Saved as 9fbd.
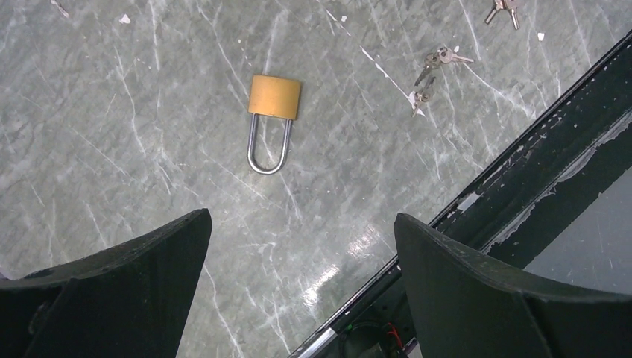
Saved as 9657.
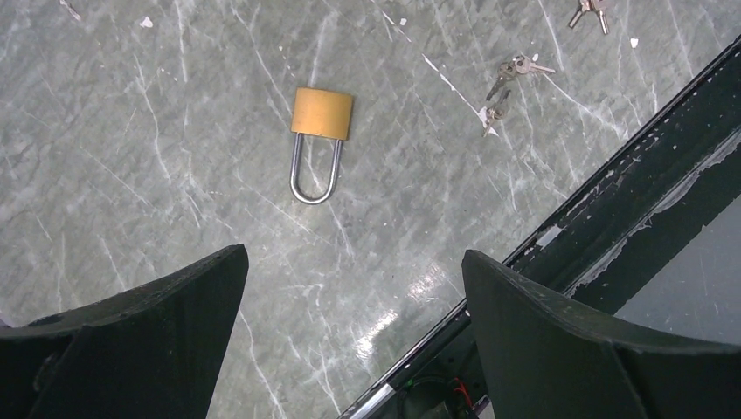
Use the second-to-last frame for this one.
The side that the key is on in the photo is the right.
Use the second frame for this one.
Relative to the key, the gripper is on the left.
